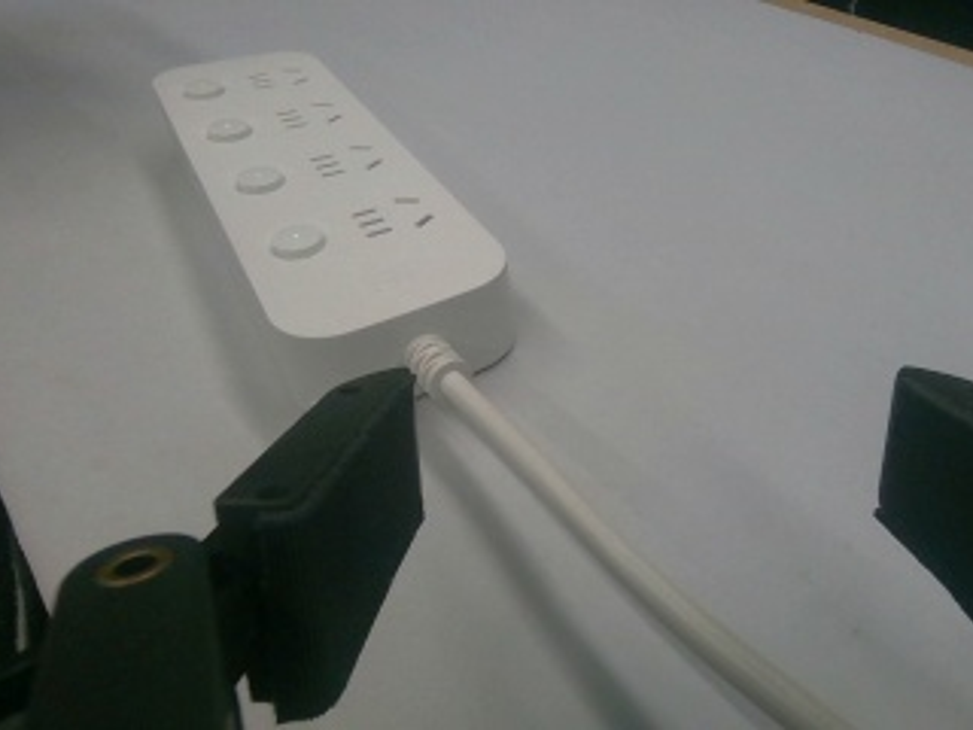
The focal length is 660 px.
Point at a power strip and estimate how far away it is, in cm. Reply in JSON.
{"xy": [369, 257], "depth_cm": 18.7}
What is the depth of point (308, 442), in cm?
7.7
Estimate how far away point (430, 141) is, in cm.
30.7
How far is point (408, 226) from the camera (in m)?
0.199
